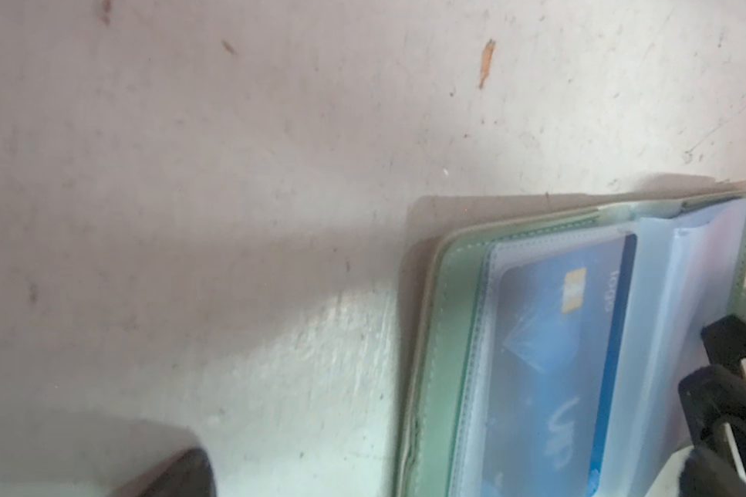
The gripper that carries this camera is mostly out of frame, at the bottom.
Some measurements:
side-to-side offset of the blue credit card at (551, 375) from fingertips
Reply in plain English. 3 cm right to line up with the blue credit card at (551, 375).
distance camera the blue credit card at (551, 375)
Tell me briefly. Depth: 15 cm.
